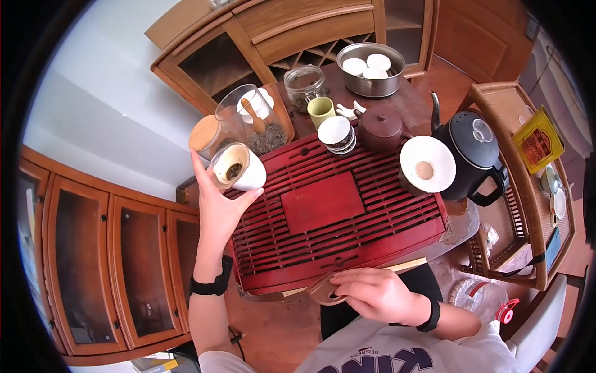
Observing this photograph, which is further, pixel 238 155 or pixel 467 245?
pixel 467 245

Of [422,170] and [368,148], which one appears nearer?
[422,170]

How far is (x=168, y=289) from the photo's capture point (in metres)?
0.699

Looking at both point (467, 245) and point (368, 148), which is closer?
point (368, 148)

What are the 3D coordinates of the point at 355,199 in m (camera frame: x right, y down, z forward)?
(0.085, -0.002, 0.326)

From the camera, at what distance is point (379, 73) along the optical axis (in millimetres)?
358

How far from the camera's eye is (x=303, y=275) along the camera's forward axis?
1.061 feet

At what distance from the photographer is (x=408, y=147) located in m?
0.227

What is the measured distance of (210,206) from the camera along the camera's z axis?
26.0cm

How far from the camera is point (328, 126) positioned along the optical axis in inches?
10.90

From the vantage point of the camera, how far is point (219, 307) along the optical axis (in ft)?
0.850

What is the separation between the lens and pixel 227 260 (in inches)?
12.67

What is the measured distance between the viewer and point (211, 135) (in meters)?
0.370

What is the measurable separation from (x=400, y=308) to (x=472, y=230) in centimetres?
25.7

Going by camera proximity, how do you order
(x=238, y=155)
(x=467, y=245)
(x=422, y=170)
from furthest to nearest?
1. (x=467, y=245)
2. (x=238, y=155)
3. (x=422, y=170)

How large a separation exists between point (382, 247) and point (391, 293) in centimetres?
9.7

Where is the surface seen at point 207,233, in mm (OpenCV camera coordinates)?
(-150, 49, 257)

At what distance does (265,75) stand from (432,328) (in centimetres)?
106.9

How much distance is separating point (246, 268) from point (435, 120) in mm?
470

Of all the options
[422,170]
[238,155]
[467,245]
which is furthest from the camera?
[467,245]

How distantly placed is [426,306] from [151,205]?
1.149m

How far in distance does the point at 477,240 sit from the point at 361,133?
770mm

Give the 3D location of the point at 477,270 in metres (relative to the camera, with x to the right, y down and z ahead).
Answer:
(0.815, 0.331, 0.587)
